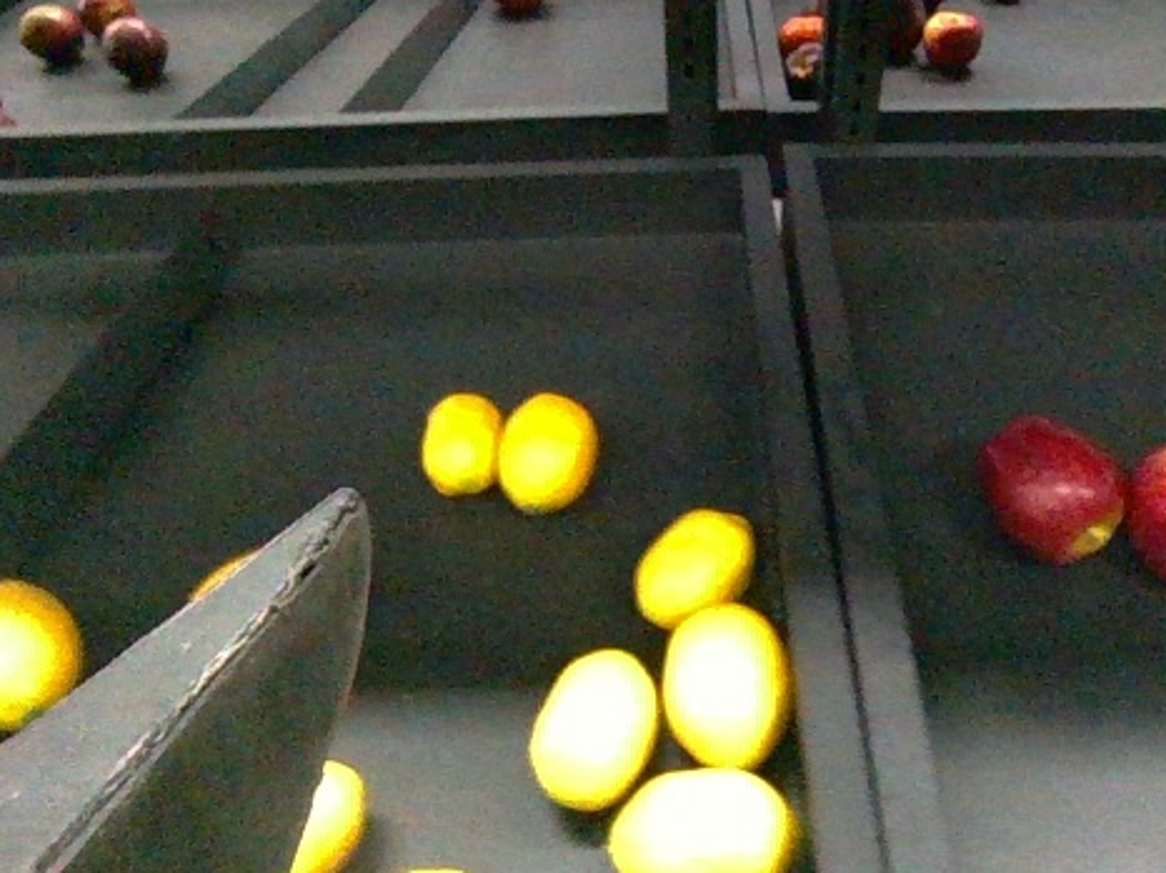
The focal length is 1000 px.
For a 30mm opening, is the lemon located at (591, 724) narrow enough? no
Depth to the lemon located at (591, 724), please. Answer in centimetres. 48.5cm
